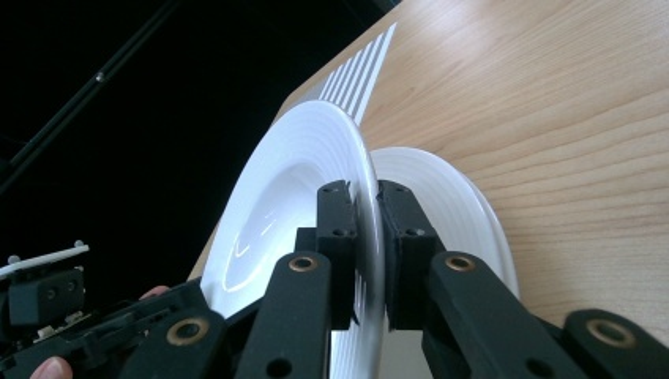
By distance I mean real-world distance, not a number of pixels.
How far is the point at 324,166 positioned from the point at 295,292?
115 mm

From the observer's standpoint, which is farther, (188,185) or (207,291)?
(188,185)

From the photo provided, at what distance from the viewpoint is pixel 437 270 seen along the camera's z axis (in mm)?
68

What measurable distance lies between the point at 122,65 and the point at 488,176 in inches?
46.47

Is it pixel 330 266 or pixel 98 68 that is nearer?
pixel 330 266

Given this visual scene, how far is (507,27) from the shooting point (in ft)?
0.854

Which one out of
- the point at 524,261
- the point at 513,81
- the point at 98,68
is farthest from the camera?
the point at 98,68

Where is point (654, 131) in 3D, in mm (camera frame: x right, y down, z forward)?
(132, -24, 140)

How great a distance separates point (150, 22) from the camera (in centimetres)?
107.4

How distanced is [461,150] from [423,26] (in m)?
0.230

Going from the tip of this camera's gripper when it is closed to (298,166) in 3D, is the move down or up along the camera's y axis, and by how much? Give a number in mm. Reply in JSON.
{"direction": "up", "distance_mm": 19}

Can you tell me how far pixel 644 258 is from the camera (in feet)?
0.392

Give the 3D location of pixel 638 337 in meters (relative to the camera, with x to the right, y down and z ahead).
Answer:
(0.047, 0.023, 0.052)

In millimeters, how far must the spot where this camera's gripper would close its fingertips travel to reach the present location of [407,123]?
200

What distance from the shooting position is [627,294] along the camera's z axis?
11.7 cm

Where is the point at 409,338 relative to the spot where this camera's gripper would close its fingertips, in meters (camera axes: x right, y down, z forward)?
(0.029, 0.067, 0.057)

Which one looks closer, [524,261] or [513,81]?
[524,261]

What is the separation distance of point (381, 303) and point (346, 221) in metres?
0.021

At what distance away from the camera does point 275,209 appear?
0.219 metres

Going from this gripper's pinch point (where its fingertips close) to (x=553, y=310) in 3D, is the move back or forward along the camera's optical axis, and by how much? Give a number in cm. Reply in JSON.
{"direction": "forward", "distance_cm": 2.0}

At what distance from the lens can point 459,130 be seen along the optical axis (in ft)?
0.774

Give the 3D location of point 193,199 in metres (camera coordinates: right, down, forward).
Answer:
(-0.489, 0.037, 1.191)

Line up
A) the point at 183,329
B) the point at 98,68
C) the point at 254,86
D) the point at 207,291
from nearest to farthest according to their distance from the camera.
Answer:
the point at 183,329, the point at 207,291, the point at 98,68, the point at 254,86

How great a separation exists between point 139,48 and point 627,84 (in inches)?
48.74

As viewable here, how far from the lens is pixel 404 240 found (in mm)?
74

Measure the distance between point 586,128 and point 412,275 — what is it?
14.5 cm

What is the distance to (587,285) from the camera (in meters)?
0.128
